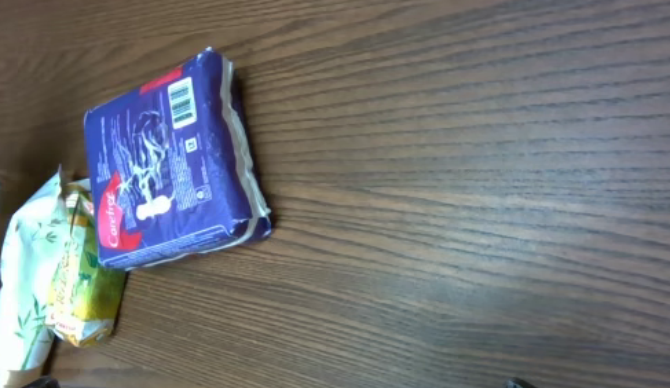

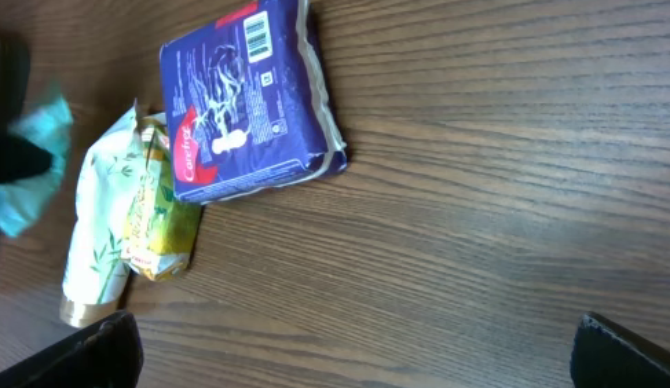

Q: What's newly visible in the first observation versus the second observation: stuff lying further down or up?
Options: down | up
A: up
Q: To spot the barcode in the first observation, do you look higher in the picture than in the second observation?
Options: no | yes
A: no
